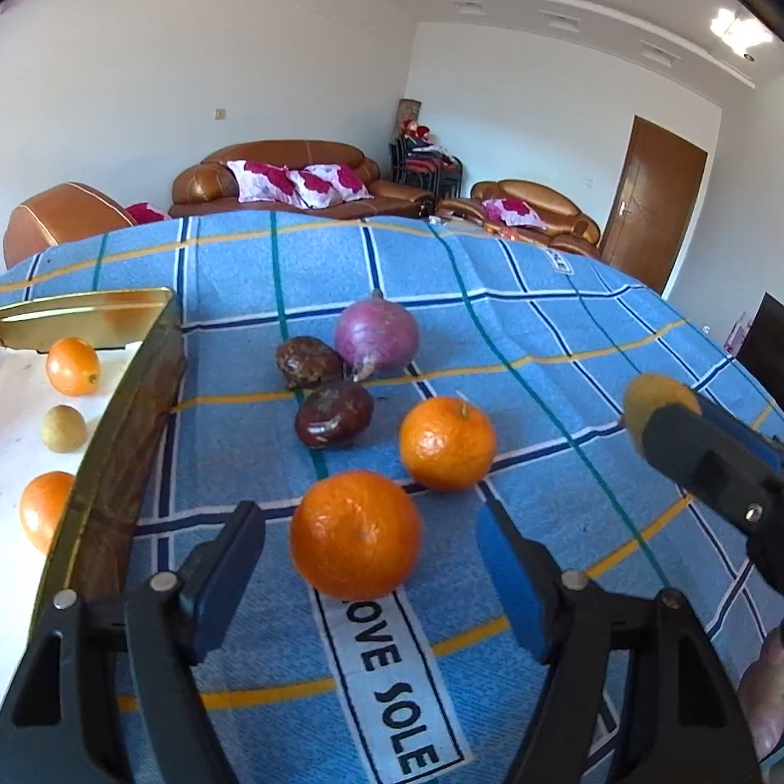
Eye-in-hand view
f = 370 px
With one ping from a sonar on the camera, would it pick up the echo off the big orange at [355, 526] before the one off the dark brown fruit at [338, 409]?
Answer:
Yes
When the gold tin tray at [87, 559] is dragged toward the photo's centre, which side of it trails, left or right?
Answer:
Left
